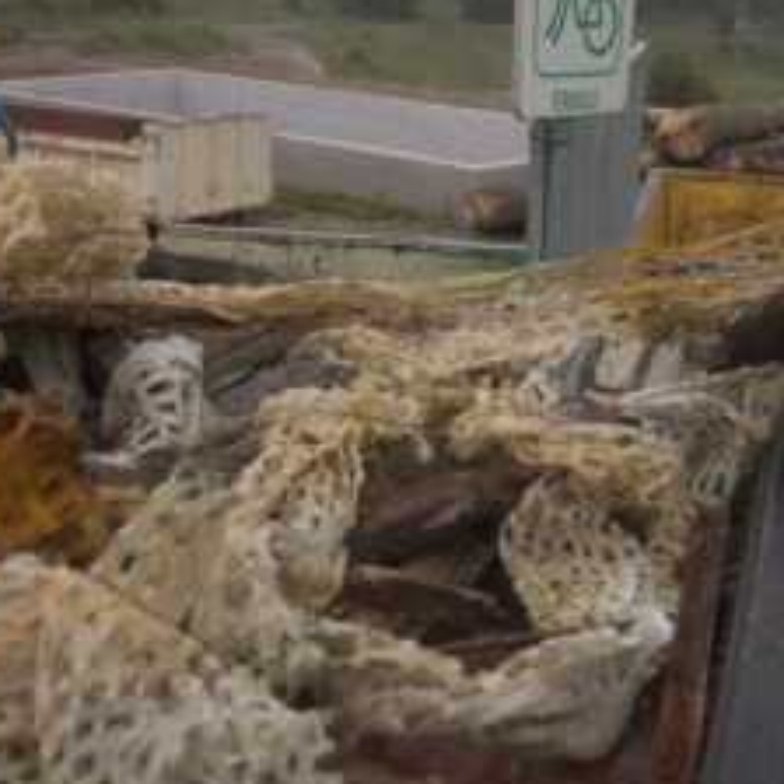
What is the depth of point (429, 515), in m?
2.37
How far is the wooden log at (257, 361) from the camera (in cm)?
278.5
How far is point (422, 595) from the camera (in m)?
2.19
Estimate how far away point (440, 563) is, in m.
2.34
